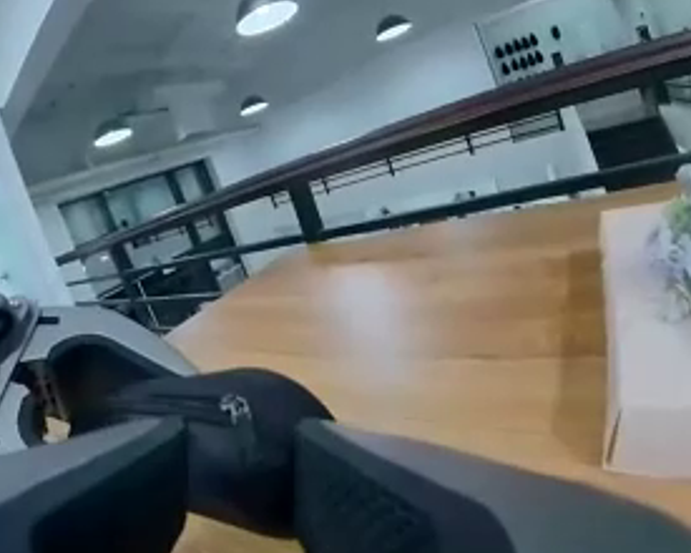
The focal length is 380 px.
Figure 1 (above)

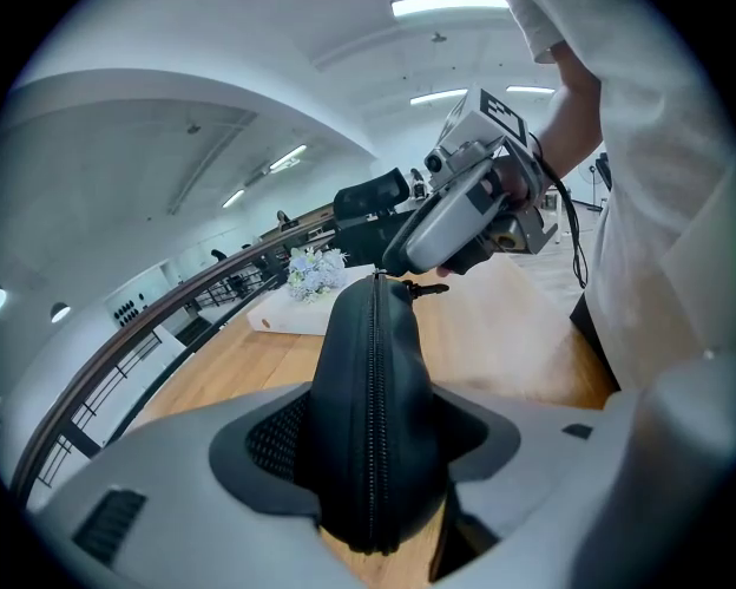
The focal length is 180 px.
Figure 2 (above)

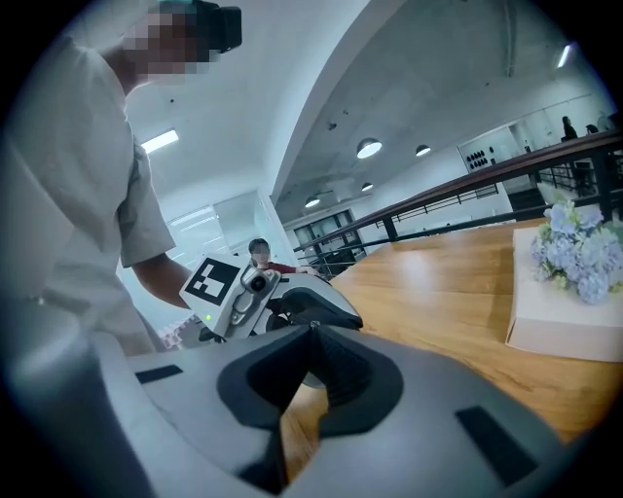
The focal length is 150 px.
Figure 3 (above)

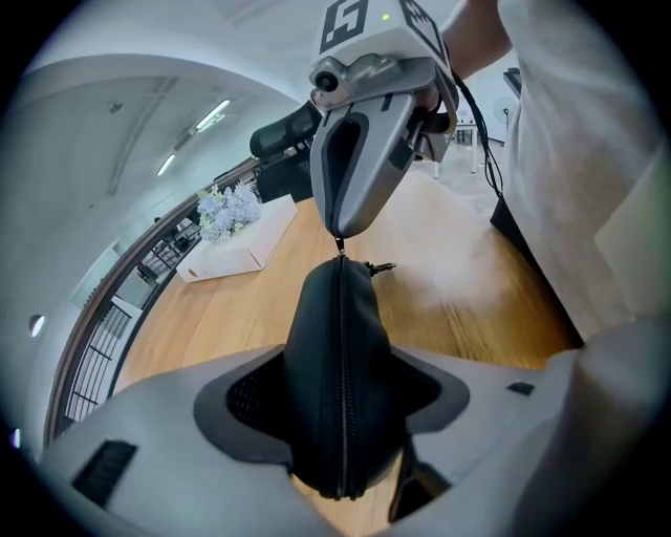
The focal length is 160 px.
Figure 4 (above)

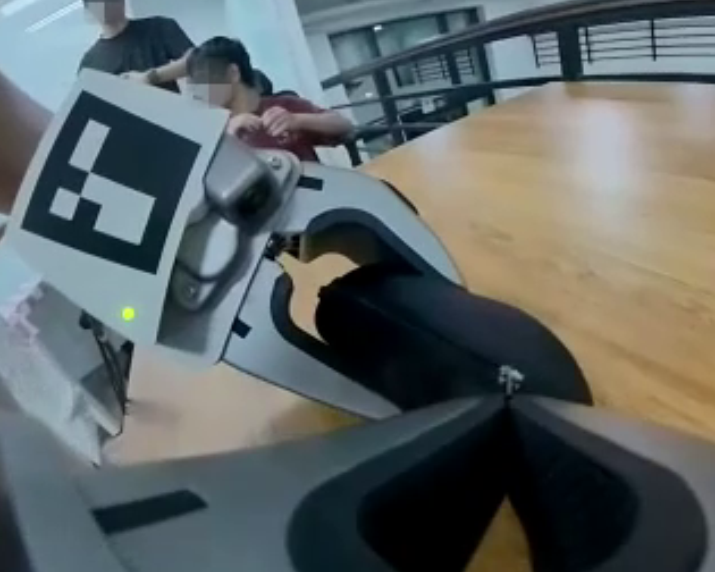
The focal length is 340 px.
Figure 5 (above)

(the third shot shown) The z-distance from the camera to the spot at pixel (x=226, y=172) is ninety-five inches.
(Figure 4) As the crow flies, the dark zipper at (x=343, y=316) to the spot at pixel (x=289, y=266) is eight inches.
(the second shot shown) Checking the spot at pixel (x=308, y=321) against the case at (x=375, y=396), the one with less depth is the case at (x=375, y=396).
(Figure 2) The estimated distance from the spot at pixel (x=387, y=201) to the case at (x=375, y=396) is thirty inches.
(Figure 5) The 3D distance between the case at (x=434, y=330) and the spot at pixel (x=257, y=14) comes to one hundred eighteen inches.
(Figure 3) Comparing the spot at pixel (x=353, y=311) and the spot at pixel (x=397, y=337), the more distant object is the spot at pixel (x=397, y=337).
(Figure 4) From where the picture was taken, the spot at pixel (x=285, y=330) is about seven inches away.
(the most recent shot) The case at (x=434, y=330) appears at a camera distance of five inches.
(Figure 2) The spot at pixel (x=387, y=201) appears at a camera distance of twenty-seven inches.
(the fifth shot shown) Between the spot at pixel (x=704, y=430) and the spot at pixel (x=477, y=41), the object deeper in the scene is the spot at pixel (x=477, y=41).
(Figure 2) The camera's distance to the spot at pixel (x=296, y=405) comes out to three inches.
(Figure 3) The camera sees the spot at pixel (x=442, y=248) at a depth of eighteen inches.
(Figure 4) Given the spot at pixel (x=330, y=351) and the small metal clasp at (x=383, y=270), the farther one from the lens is the small metal clasp at (x=383, y=270).
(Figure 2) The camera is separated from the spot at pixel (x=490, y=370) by eight inches.
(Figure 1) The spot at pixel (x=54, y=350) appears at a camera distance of six inches.
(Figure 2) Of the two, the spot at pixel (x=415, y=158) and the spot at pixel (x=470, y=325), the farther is the spot at pixel (x=415, y=158).
